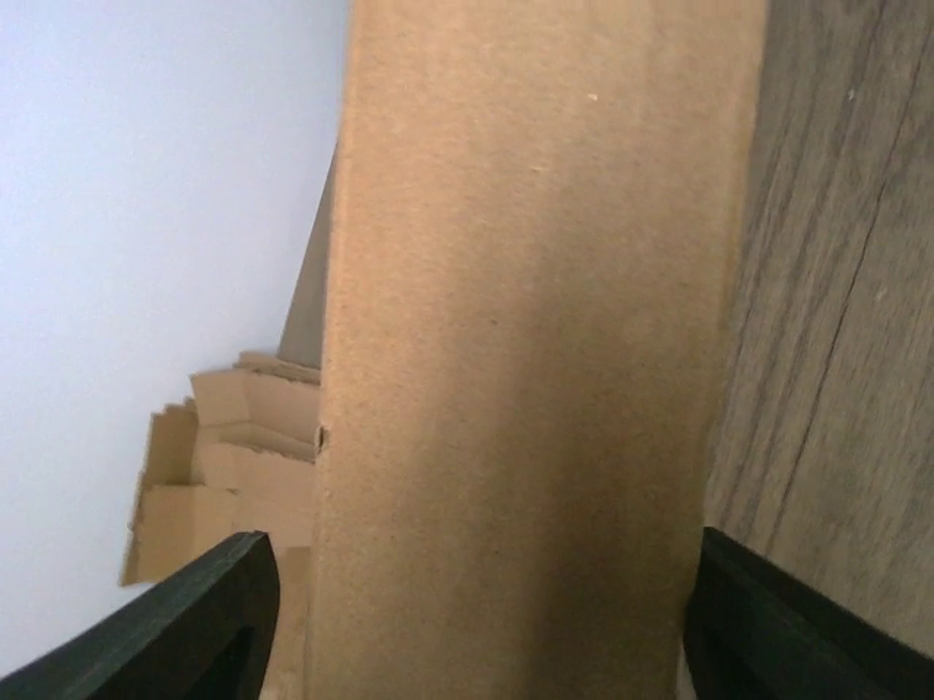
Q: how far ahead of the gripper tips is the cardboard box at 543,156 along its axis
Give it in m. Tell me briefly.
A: About 0.005m.
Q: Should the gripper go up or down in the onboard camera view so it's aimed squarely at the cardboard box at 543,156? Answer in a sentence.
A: It's up.
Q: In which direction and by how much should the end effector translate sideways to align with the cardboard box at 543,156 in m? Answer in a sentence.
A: That's 0.008m to the right.
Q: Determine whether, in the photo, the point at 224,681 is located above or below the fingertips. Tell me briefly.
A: In the photo, the point at 224,681 is below the fingertips.
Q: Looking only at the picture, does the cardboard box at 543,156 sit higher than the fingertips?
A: Yes.
